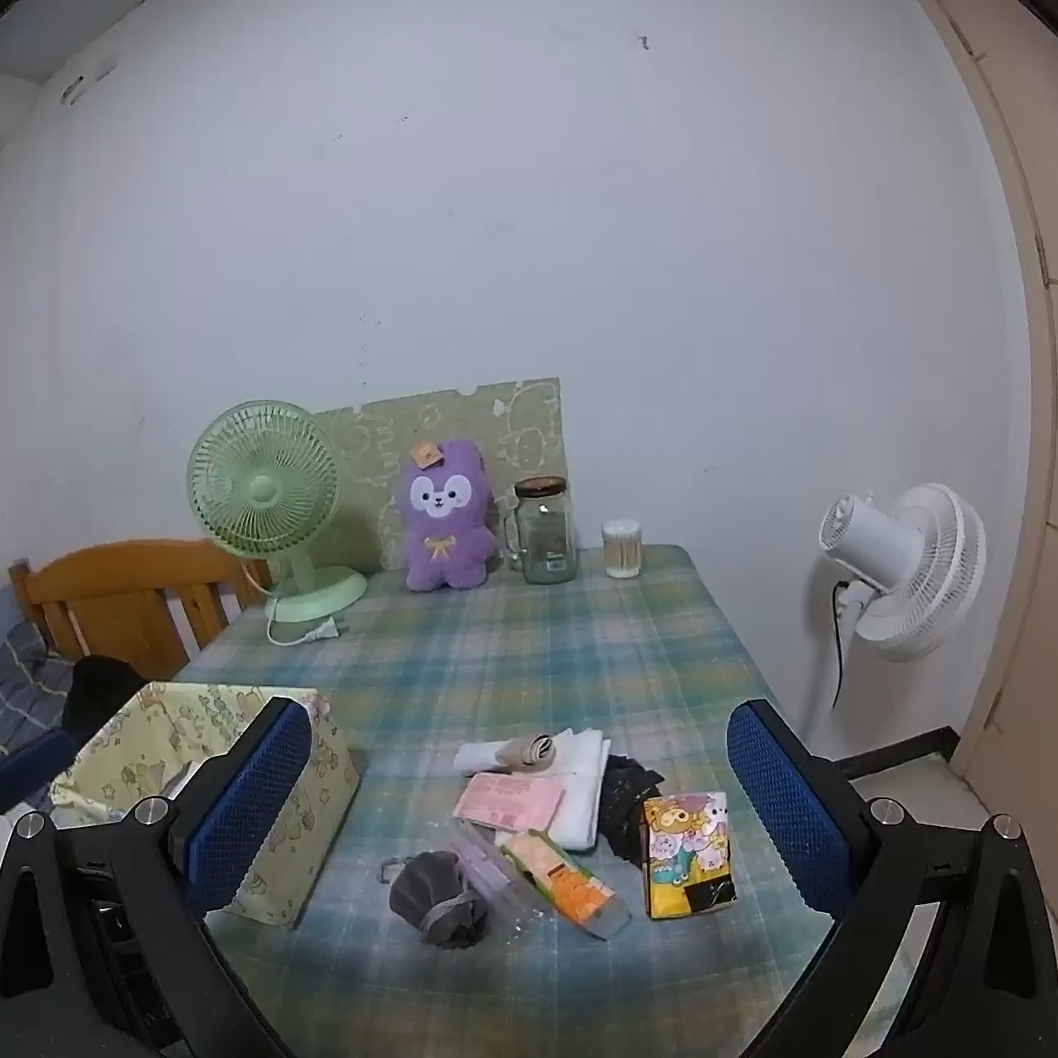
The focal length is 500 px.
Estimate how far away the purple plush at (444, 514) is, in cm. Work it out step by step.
Real size ≈ 12.3 cm
Edge pixels: (403, 520), (486, 510)
Apparent size = √((486 - 403)² + (520 - 510)²) = 84 px
Distance = focal length × real size / apparent size = 500 × 12.3 / 84 = 73.2 cm
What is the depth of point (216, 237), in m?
0.633
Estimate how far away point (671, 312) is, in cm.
67.7
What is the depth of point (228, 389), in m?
0.736
